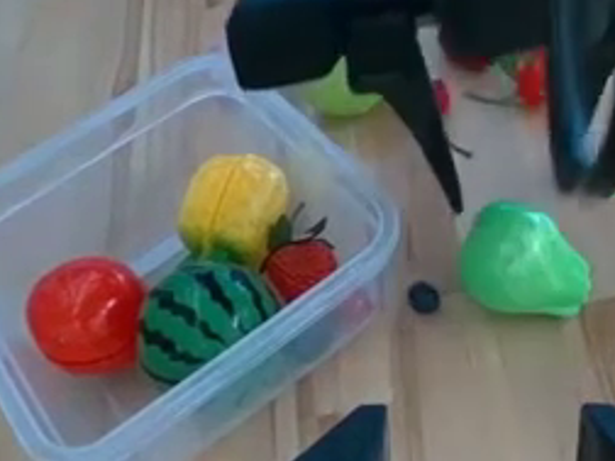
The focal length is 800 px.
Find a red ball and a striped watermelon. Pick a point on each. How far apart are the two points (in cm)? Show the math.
Red ball: pixel (81, 313), depth ≈ 34.2 cm
Striped watermelon: pixel (203, 318), depth ≈ 33.3 cm
Gap across the image ≈ 5.5 cm
Depth gap = 34.2 − 33.3 = 0.9 cm
Total distance = √(gap across the image² + depth gap²) = √(5.5² + 0.9²) = 5.6 cm
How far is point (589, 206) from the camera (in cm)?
40.1
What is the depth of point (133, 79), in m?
0.505
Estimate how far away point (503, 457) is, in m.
0.333
